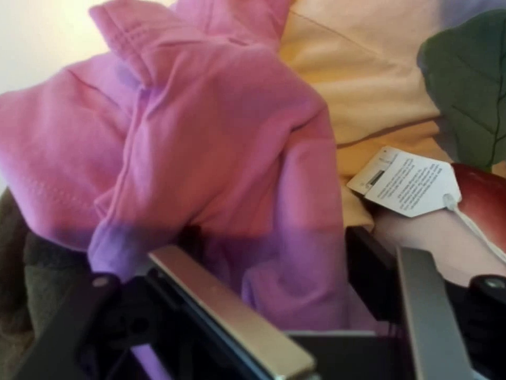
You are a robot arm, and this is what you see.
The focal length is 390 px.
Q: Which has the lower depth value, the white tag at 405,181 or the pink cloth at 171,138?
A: The pink cloth.
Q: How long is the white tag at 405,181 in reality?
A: 0.049 m.
